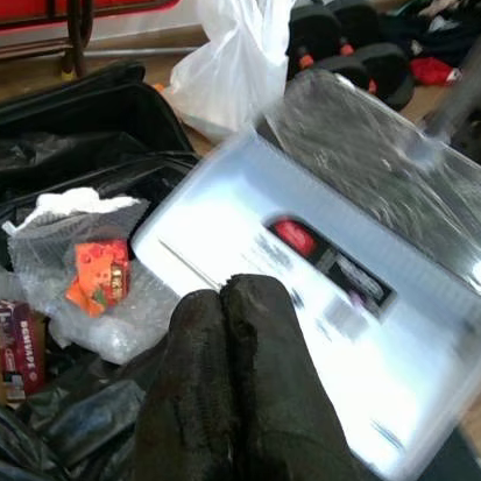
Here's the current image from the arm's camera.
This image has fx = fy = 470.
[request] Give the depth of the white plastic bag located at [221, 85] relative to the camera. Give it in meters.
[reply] 0.925 m, roughly.
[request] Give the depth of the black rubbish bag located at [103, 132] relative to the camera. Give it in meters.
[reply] 0.648 m, roughly.
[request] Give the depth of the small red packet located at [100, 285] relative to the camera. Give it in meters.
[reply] 0.626 m, roughly.
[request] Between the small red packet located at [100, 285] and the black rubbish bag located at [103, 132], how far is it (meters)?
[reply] 0.209 m
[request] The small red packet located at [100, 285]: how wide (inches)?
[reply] Close to 2.9 in.
